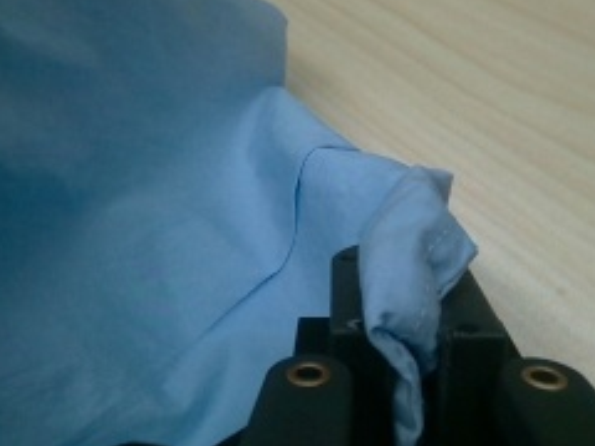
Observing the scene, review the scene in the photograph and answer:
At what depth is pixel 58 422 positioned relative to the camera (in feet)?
0.54

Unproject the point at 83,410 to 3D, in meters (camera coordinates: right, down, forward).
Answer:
(-0.064, 0.057, 0.165)

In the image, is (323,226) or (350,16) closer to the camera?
(323,226)

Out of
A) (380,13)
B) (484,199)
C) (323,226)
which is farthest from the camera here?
(380,13)

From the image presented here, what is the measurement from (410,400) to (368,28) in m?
0.20

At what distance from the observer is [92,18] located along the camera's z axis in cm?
16.5

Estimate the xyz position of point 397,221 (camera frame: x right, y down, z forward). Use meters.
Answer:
(0.017, 0.000, 0.091)

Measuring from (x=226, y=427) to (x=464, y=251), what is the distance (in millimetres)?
90

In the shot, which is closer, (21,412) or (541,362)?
(541,362)

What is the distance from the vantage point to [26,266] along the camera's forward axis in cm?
17.3

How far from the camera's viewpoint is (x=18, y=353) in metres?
0.17

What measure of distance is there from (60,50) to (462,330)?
14.1cm

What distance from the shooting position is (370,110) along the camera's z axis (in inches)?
8.17

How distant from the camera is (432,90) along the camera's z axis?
0.681ft

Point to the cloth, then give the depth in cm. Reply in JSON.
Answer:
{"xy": [65, 199], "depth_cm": 17.8}

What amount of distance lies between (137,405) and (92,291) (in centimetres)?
4.0

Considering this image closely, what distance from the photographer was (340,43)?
0.23 m

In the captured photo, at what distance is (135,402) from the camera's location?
165 mm
